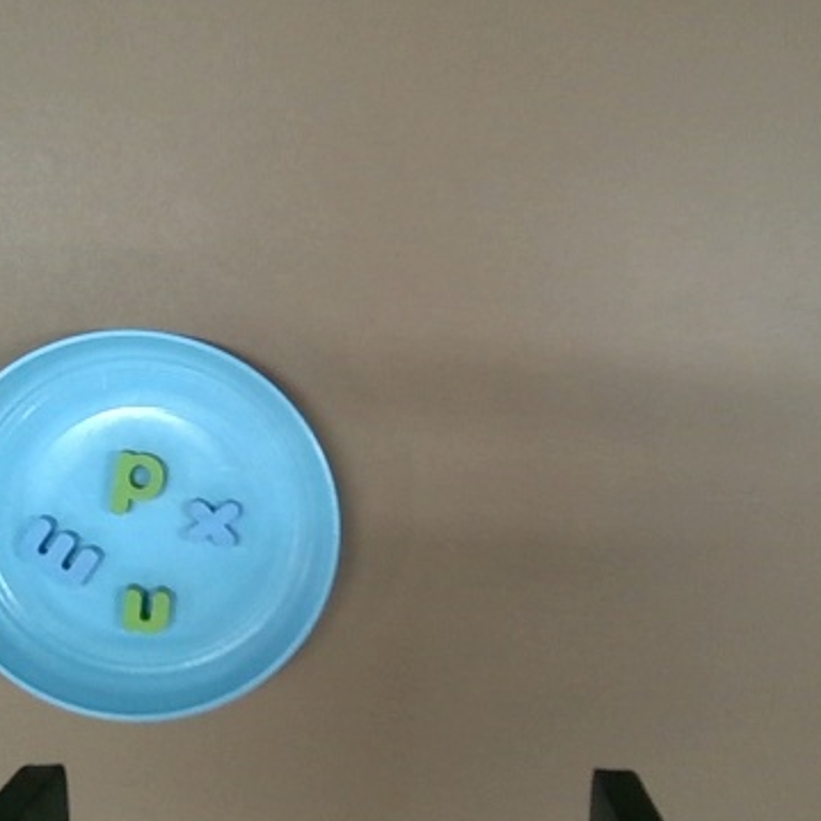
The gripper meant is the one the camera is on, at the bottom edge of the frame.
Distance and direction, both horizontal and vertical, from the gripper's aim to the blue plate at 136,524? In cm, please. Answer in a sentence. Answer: I'd say 11.9 cm left and 1.5 cm up.
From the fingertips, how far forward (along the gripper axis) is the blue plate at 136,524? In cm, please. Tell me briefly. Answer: 29.6 cm in the pointing direction.
